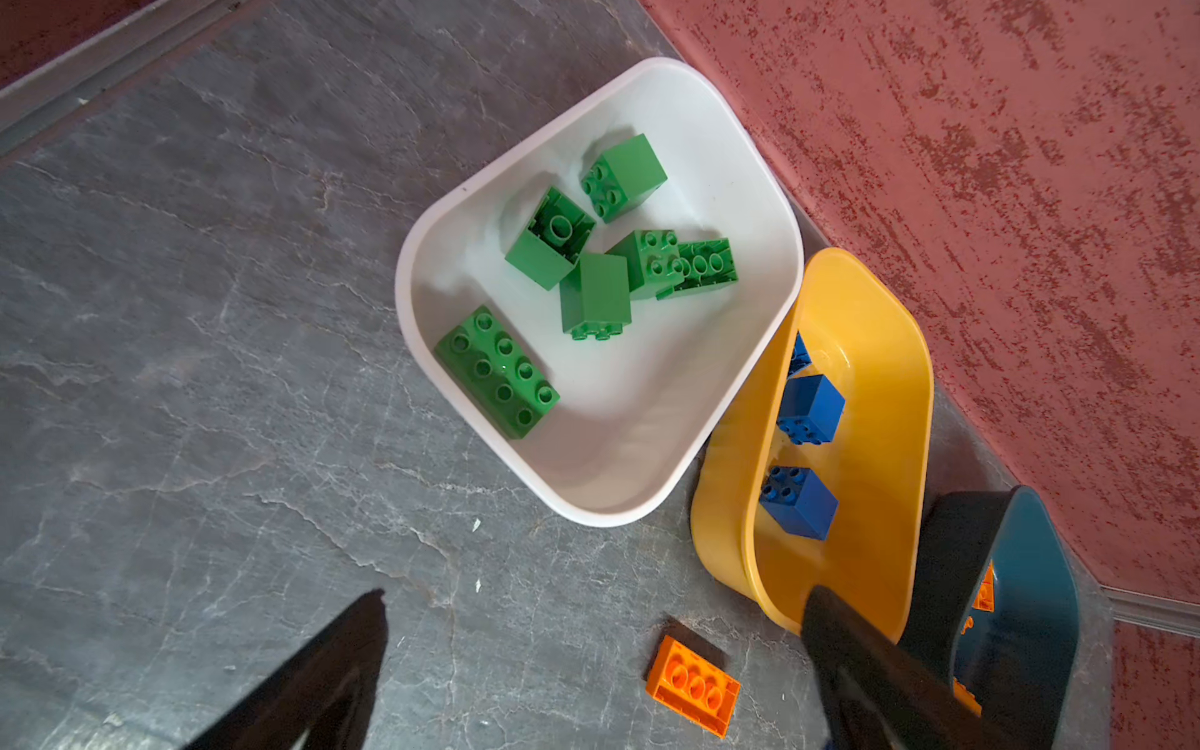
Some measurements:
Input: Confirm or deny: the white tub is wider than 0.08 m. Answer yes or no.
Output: Yes
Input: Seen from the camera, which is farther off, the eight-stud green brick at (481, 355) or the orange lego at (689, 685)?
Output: The orange lego
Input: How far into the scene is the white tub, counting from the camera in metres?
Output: Approx. 0.286 m
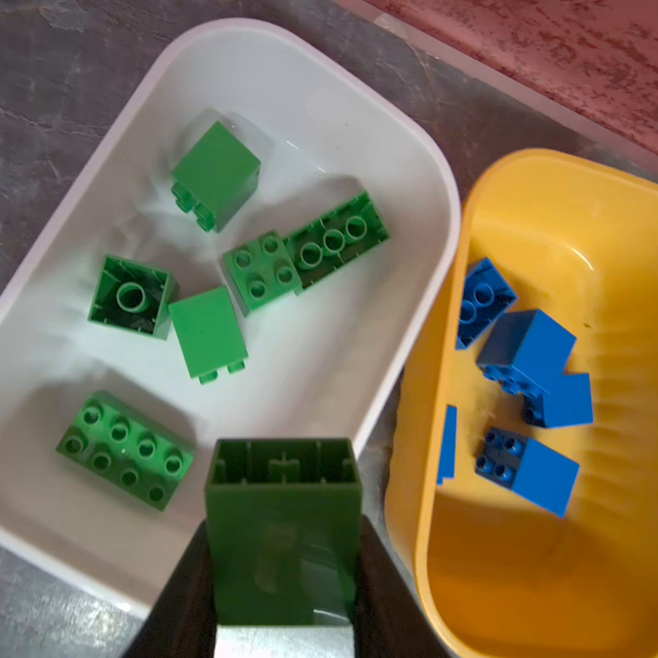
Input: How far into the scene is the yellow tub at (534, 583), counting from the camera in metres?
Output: Approx. 0.240 m
